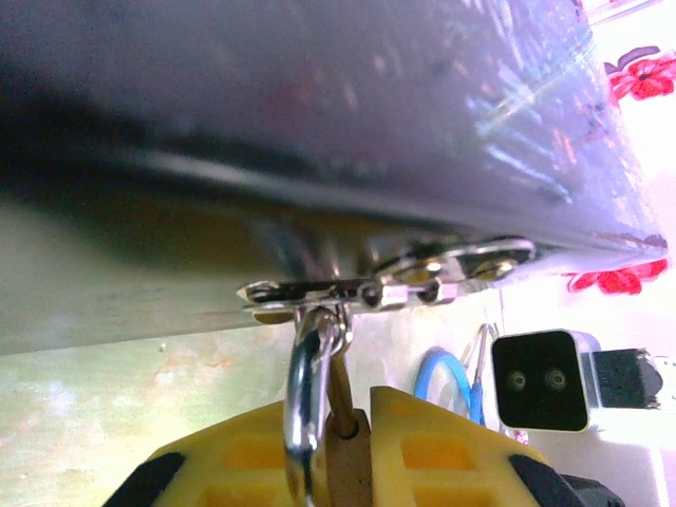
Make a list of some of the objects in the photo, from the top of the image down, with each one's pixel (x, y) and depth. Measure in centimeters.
black camera: [557, 379]; 17.5 cm
blue handled scissors: [472, 395]; 37.0 cm

